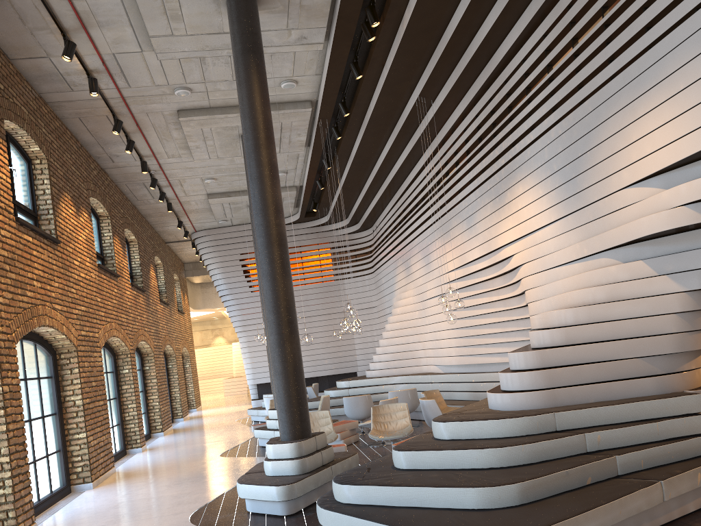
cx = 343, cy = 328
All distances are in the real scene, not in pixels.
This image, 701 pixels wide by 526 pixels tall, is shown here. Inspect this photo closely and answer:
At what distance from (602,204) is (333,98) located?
5.63 m

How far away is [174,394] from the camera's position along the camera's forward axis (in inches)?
786

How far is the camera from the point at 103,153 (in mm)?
11969

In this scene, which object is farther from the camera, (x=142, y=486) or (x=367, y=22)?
(x=142, y=486)

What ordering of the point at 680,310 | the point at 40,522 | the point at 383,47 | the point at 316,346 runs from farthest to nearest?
the point at 316,346, the point at 383,47, the point at 40,522, the point at 680,310

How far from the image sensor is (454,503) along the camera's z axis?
14.9 ft

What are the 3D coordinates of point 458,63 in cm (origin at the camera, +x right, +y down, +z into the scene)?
(166, -384, 875)

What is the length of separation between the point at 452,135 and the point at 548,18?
12.2ft

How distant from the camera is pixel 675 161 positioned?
5100 mm

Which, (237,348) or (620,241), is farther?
(237,348)

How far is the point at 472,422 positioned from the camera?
5344 mm

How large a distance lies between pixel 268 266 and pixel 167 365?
14.0 m

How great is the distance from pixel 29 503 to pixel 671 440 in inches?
270

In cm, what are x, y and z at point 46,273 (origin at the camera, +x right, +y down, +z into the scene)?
(-426, -78, 864)

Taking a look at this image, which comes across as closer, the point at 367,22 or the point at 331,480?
the point at 331,480

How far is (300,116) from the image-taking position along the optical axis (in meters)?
11.1

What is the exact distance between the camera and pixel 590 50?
6107mm

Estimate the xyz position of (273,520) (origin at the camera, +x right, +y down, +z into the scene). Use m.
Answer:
(-0.73, 2.01, 6.30)

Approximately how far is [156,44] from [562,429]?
698cm

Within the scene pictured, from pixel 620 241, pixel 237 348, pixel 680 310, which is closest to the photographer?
pixel 680 310

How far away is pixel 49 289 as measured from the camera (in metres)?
8.64

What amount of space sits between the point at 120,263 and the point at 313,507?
356 inches

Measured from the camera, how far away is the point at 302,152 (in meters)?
13.0
